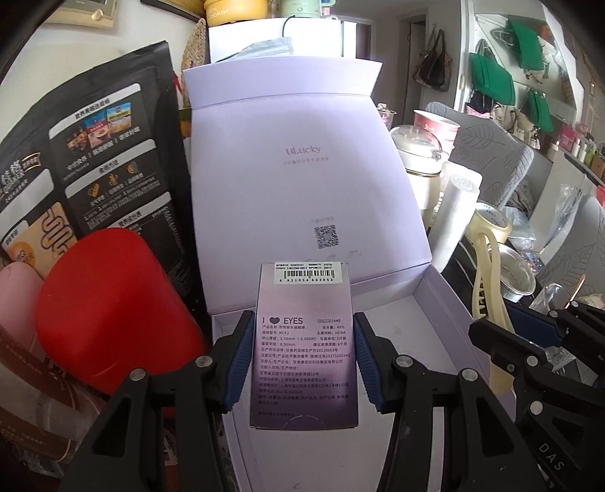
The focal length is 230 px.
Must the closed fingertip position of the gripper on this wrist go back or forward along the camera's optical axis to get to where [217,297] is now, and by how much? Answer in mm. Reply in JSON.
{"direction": "forward", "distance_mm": 48}

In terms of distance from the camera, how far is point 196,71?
0.528 feet

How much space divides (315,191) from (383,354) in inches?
6.23

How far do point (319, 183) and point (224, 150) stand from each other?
0.320 ft

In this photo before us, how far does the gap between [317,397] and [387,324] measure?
160 millimetres

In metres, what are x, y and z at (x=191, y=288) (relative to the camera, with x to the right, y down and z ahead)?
(-0.116, 0.034, 0.225)

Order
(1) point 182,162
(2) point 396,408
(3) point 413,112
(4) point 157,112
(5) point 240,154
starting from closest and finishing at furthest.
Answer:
(2) point 396,408 < (4) point 157,112 < (1) point 182,162 < (5) point 240,154 < (3) point 413,112

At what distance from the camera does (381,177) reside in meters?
0.219

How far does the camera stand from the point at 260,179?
20.0 centimetres

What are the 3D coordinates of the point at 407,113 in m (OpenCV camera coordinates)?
(1.279, -1.726, 2.203)

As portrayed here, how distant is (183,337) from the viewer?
0.131 m

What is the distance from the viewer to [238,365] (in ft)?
0.264

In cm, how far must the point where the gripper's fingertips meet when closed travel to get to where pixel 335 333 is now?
2.9

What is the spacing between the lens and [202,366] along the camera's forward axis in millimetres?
73

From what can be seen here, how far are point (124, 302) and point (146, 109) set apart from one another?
0.147 m

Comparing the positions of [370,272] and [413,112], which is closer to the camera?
[370,272]

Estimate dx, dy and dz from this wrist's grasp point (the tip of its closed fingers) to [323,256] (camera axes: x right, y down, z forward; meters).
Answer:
(0.019, -0.035, 0.066)

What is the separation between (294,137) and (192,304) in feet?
0.681

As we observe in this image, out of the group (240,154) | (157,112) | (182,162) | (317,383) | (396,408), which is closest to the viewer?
(396,408)

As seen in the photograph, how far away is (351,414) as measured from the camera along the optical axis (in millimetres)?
86

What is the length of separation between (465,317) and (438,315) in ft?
0.131

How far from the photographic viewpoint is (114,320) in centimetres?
7.8

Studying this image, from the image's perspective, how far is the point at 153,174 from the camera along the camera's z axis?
15.1 centimetres

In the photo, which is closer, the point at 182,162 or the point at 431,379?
the point at 431,379

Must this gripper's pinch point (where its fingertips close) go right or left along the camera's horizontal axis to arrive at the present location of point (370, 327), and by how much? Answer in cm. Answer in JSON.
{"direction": "right", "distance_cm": 3.3}

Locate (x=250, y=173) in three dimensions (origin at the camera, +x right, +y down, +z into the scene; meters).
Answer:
(-0.046, -0.075, 0.199)

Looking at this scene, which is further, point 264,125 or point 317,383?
point 264,125
